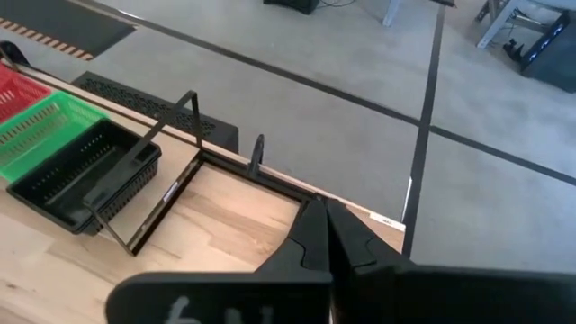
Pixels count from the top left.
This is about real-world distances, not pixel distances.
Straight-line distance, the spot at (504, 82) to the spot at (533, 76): 0.4 meters.
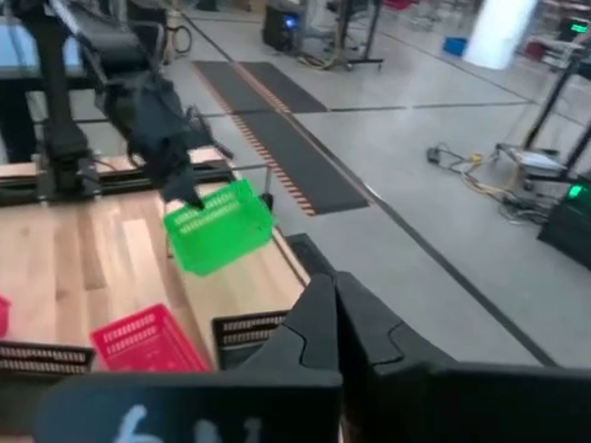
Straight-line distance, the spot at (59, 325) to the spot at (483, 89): 5.7 meters.
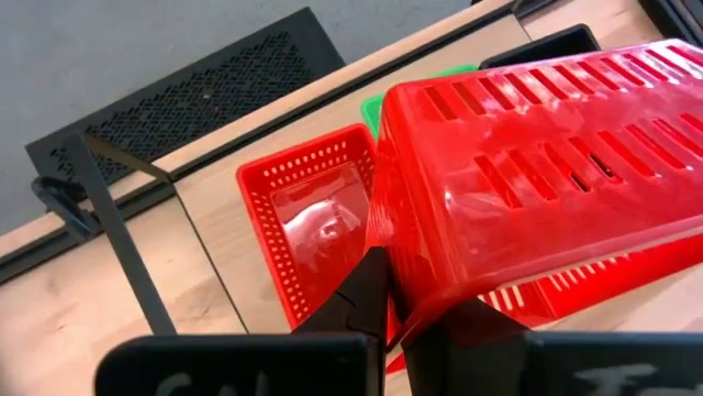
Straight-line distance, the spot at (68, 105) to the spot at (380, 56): 1.4 meters.
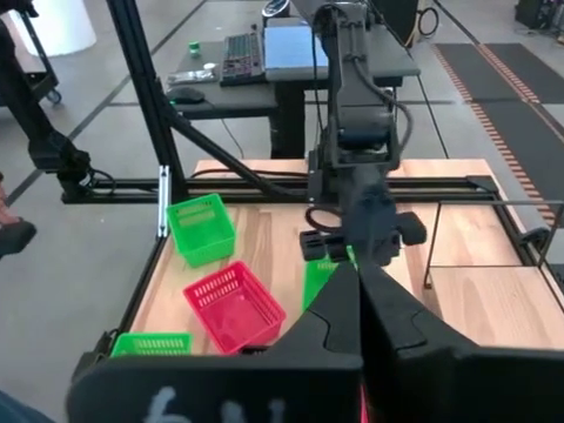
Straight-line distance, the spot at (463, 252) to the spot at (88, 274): 1.8 meters.
